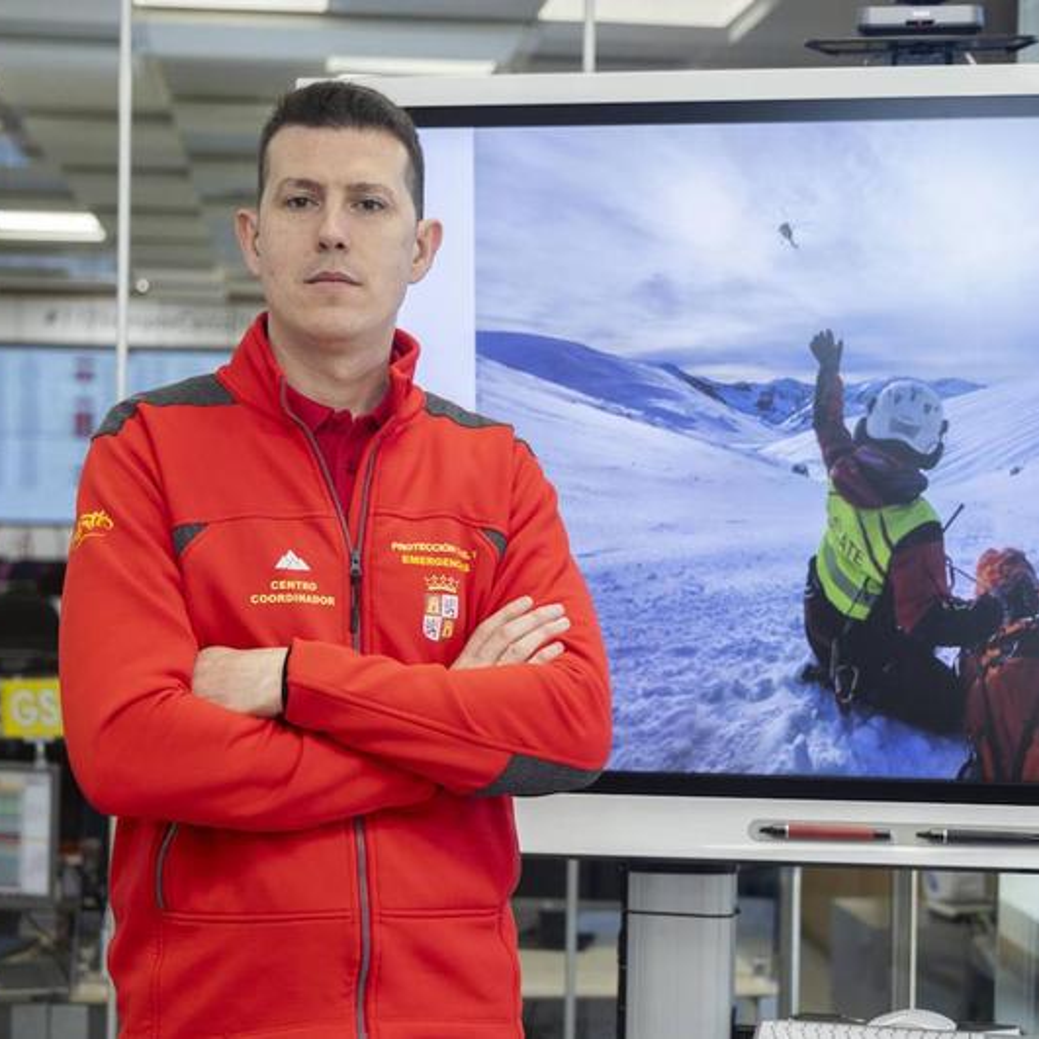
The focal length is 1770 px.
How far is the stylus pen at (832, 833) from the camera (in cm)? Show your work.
Edge pixels: (757, 830), (890, 834)
Physical size across the line of sight ≈ 17.1 cm
Size in the image = √((890 - 757)² + (834 - 830)²) = 133 px
Depth = focal length × physical size / size in the image = 1770 × 17.1 / 133 = 227.6 cm
